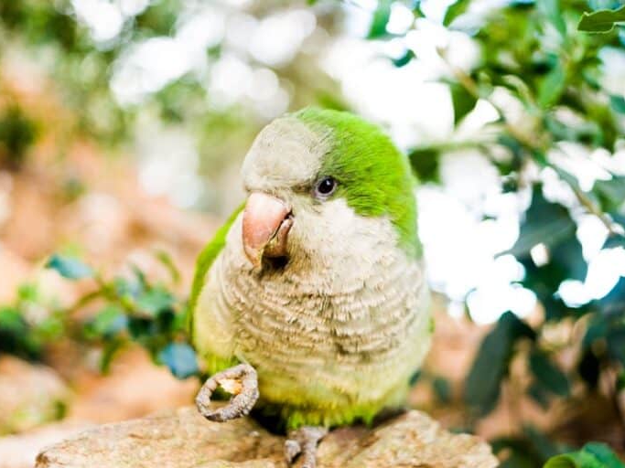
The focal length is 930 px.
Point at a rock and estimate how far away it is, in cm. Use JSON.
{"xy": [258, 455], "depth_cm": 33.9}
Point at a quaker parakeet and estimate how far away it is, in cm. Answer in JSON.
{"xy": [314, 283], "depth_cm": 31.3}
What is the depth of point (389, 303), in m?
0.324
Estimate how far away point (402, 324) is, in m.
0.331
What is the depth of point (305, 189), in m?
0.307
